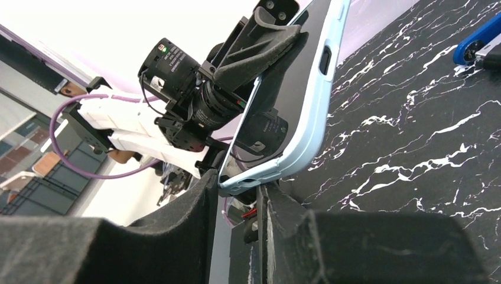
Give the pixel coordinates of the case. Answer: (301, 132)
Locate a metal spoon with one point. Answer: no metal spoon visible
